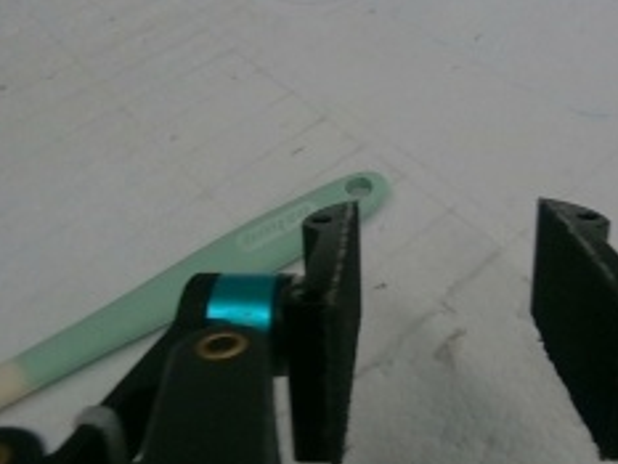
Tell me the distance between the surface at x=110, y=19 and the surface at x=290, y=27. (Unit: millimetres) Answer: 79 millimeters.
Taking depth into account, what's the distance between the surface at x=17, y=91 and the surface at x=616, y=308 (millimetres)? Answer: 226 millimeters.
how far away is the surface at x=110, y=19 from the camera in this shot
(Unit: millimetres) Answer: 255 millimeters.
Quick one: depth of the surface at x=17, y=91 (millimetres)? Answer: 230 millimeters.
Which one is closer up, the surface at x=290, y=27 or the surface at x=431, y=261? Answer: The surface at x=431, y=261.
